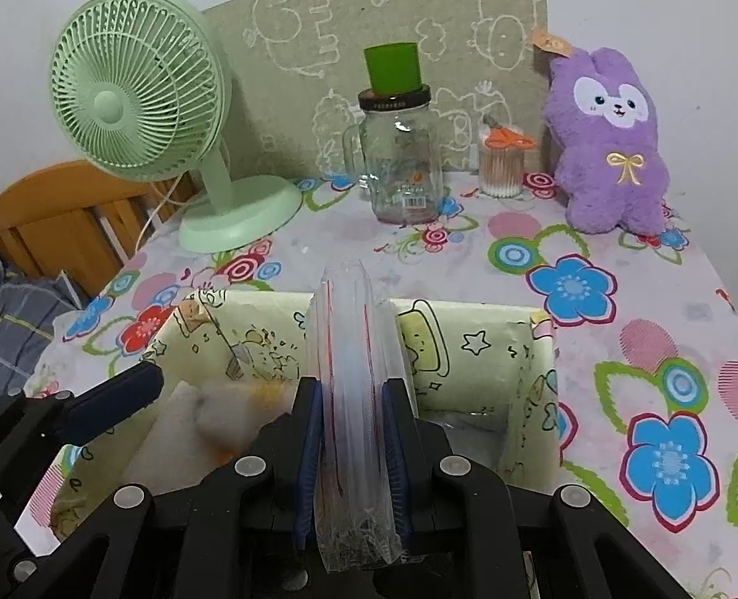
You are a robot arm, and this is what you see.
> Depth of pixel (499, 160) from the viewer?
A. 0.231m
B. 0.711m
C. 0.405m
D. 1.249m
C.
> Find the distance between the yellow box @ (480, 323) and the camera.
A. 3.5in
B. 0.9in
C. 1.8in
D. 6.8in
D.
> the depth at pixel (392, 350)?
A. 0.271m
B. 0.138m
B.
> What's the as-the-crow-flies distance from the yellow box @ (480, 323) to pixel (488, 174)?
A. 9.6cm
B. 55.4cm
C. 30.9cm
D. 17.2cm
C.
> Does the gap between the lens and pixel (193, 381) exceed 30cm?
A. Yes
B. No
B.
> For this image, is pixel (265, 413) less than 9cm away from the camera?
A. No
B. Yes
A.
